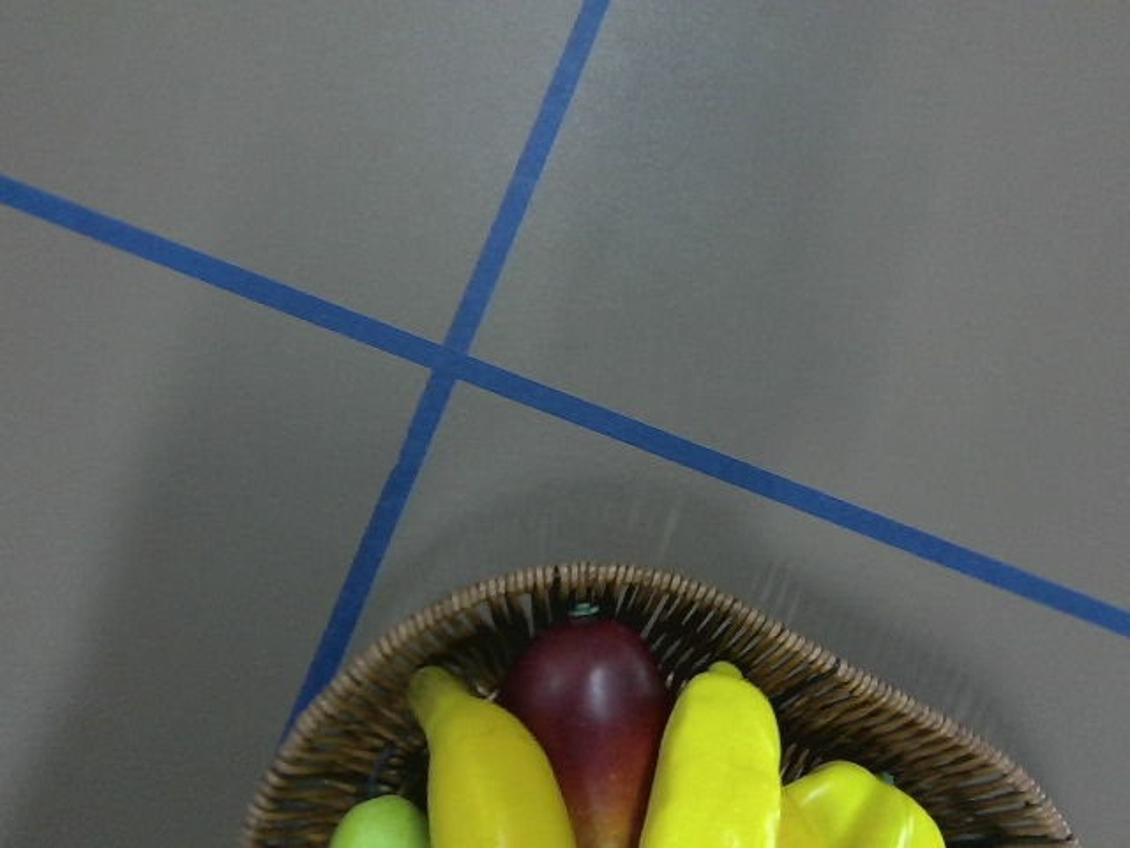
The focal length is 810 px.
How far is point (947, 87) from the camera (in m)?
0.352
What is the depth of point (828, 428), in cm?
33.6
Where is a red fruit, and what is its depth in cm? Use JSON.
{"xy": [587, 689], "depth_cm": 26.3}
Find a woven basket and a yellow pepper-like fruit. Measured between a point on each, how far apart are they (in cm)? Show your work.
Woven basket: at (355, 749), depth ≈ 28.3 cm
Yellow pepper-like fruit: at (715, 787), depth ≈ 22.2 cm
Difference in the image plane ≈ 11.5 cm
Depth difference = 28.3 − 22.2 = 6.1 cm
Total distance = √(difference in the image plane² + depth difference²) = √(11.5² + 6.1²) = 13.0 cm
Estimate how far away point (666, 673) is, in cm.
31.0
